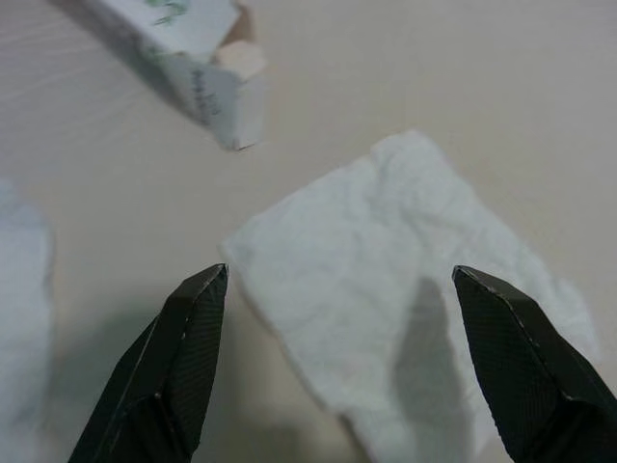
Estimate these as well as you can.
Tell me the distance from the camera to the spot at 79,320.
a. 4.6 in
b. 2.3 in
c. 9.4 in

a

What is the distance between the spot at 268,121 and the small tissue at 405,281, measured point to point?
a. 3.3 in
b. 1.6 in
c. 0.7 in

a

how far away is the small tissue at 405,281 from the camera in this shot
a. 1.8 in
b. 8.2 in
c. 2.9 in
d. 4.9 in

d

